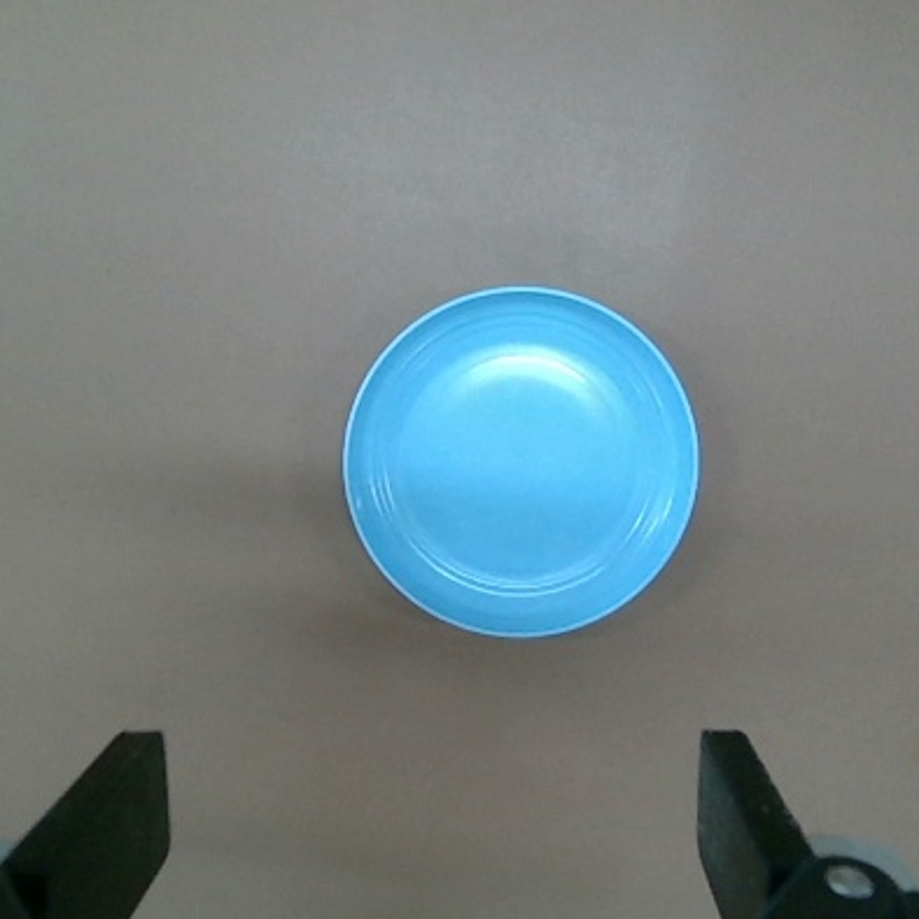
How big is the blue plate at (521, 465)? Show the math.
Real size ~ 19.8 cm
Edge pixels: (344, 462), (700, 462)
Apparent size = 700 - 344 = 356 px
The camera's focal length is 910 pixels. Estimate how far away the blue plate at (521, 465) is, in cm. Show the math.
Distance = focal length * real size / apparent size = 910 * 19.8 / 356 = 50.6 cm
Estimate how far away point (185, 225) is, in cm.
50.9
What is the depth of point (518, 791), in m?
0.545
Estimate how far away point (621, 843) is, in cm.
54.9
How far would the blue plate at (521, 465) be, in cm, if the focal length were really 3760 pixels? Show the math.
Distance = focal length * real size / apparent size = 3760 * 19.8 / 356 = 209.1 cm
